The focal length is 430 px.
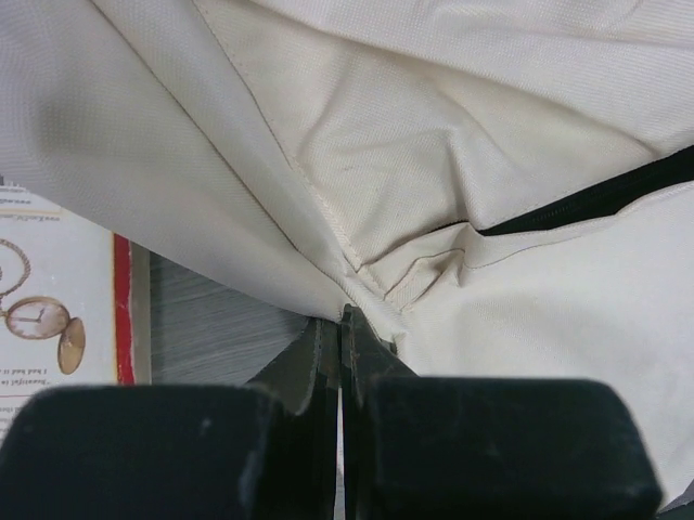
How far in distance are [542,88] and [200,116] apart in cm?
14.2

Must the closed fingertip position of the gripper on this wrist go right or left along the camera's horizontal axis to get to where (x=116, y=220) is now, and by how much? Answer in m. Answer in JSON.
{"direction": "left", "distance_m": 0.080}

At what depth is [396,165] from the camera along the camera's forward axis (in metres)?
0.18

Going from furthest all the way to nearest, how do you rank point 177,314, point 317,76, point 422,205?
1. point 177,314
2. point 422,205
3. point 317,76

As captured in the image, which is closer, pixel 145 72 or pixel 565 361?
pixel 145 72

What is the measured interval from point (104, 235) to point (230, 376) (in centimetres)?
10.0

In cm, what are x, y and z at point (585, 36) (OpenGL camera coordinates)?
(10.1, 9.6, -17.9)

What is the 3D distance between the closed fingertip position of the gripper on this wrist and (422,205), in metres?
0.07

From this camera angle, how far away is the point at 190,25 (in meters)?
0.14

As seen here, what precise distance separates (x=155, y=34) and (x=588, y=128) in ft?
0.61

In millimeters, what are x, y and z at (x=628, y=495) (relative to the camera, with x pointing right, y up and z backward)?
(19, -16, -29)

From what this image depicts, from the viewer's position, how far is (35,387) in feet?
0.65

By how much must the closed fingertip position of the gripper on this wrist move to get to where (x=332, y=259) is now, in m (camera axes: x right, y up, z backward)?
(-0.003, 0.019, -0.027)

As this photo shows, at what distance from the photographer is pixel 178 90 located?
152 mm

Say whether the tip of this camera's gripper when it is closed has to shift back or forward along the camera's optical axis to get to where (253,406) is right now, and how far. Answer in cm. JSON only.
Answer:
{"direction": "back", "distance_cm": 11.7}

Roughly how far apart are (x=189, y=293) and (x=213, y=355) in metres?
0.04

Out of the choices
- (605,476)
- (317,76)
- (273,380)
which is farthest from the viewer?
(317,76)

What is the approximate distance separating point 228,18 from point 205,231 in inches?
3.13

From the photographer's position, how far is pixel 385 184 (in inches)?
7.37

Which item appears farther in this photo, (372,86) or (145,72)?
(372,86)

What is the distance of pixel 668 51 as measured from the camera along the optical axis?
0.18 metres

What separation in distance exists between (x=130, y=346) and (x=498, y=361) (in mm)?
186

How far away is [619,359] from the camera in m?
0.25

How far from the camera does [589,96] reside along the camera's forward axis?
0.19 metres

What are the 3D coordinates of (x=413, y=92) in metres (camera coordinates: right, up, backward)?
(0.028, 0.071, -0.178)

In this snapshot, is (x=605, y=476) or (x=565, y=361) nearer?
(x=605, y=476)

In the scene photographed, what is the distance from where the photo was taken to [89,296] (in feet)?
0.64
